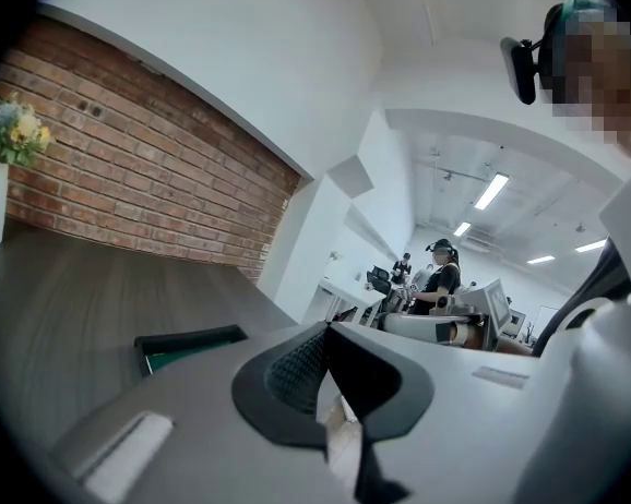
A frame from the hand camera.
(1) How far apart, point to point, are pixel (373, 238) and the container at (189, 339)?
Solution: approx. 257.6 cm
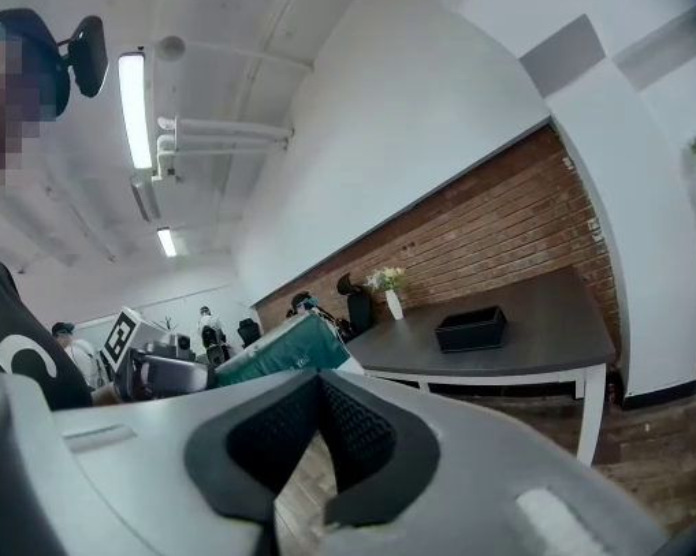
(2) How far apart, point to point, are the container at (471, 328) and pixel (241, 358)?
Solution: approx. 66.8 cm
